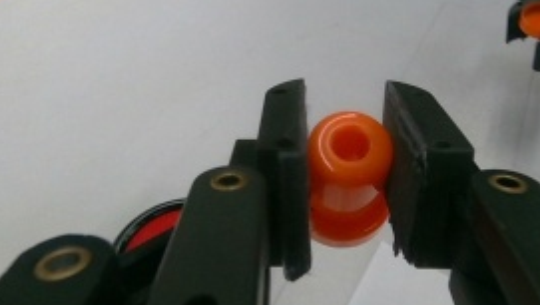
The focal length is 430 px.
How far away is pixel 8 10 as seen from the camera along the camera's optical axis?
334mm

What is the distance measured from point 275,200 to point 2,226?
18.7cm

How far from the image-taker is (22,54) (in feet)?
0.988

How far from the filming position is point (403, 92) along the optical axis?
0.096m

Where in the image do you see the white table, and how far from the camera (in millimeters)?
(94, 88), 285 millimeters

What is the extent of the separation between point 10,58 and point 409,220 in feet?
0.983

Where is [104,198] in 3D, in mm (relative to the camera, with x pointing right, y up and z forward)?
(-83, -23, 229)

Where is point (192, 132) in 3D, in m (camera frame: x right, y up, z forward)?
(-0.045, 0.012, 0.265)

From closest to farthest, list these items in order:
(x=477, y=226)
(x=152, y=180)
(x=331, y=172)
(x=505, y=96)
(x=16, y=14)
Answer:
(x=477, y=226)
(x=331, y=172)
(x=152, y=180)
(x=505, y=96)
(x=16, y=14)

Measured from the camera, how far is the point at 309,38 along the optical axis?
0.342 m

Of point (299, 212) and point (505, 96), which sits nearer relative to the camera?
point (299, 212)

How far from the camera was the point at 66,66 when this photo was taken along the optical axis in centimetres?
29.7

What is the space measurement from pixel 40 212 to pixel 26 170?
0.030 metres

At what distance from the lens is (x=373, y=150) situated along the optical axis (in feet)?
0.307

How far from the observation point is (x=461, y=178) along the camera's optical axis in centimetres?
7.5

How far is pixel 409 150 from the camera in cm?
8.2

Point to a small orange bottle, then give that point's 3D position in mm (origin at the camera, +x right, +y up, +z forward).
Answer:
[347,172], at (17, -4, 92)

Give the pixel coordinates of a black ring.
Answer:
(152, 224)

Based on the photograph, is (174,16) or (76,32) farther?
(174,16)

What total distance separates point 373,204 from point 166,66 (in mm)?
237
